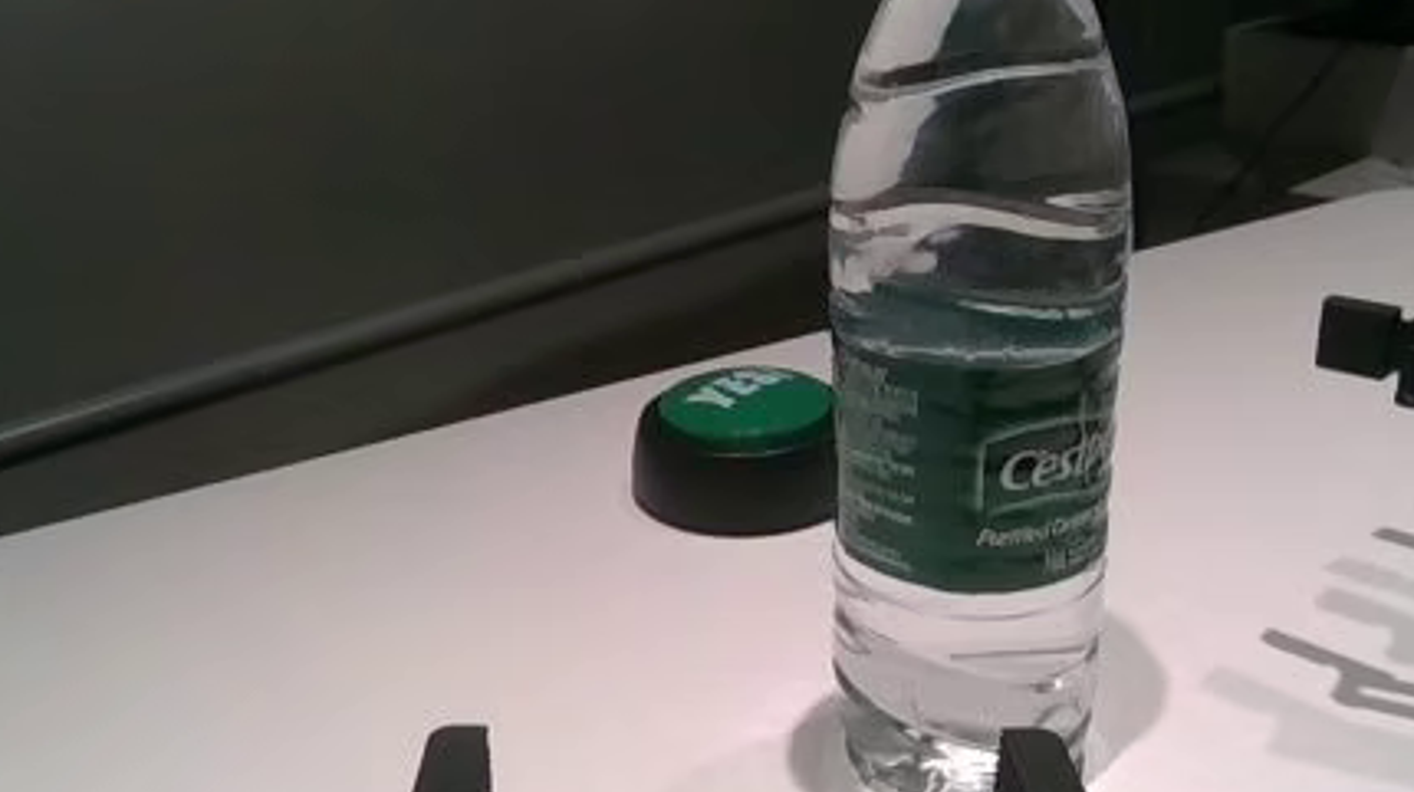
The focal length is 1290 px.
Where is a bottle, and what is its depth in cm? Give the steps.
Pixel: (984, 188)
Edge pixels: (833, 308), (1122, 308)
Span in pixels = 1122 - 833 = 289 px
Real span ≈ 6.0 cm
Distance = focal length * real span / span in pixels = 1290 * 6.0 / 289 = 26.8 cm
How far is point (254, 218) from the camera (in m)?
0.944
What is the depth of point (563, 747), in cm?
35.5
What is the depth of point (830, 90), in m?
1.215
